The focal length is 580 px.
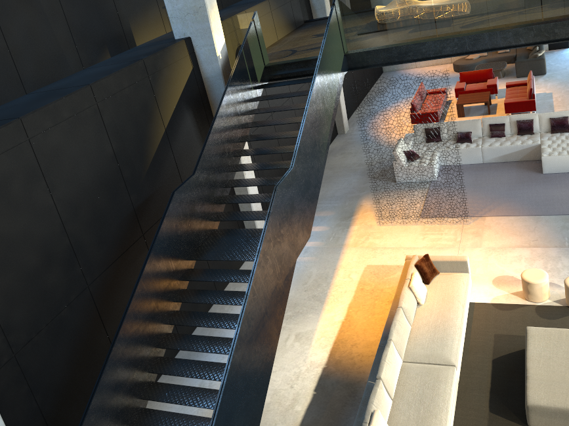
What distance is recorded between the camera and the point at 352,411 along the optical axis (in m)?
8.31

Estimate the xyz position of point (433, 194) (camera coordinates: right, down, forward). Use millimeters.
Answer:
(3071, -384, 11982)

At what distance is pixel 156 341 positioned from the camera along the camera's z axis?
8.33 m

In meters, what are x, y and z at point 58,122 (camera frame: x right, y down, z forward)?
(-3.11, -1.24, 7.79)

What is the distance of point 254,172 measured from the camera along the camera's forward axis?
1304 cm

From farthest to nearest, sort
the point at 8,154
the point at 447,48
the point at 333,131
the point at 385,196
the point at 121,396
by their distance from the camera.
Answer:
the point at 333,131 → the point at 385,196 → the point at 447,48 → the point at 121,396 → the point at 8,154

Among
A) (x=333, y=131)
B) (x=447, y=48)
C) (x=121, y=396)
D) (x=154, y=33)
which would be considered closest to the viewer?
(x=121, y=396)

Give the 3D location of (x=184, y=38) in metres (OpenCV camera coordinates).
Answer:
(-1.91, -3.33, 10.67)

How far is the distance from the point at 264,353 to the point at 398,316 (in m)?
2.26

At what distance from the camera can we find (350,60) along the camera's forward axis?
1102 cm

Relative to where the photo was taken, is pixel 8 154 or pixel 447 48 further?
pixel 447 48

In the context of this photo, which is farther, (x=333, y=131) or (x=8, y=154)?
(x=333, y=131)

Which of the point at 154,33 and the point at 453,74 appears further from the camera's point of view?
the point at 453,74

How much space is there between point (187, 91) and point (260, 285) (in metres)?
4.72

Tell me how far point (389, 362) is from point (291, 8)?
34.4 feet

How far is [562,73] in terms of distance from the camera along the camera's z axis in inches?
733

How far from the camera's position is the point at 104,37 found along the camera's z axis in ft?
34.2

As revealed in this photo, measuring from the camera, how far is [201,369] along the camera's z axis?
802 centimetres

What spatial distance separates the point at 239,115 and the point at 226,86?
622mm

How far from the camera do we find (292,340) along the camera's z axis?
990 centimetres

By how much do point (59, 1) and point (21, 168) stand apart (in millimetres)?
3800

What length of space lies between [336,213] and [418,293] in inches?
179

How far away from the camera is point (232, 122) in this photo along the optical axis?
1039 centimetres
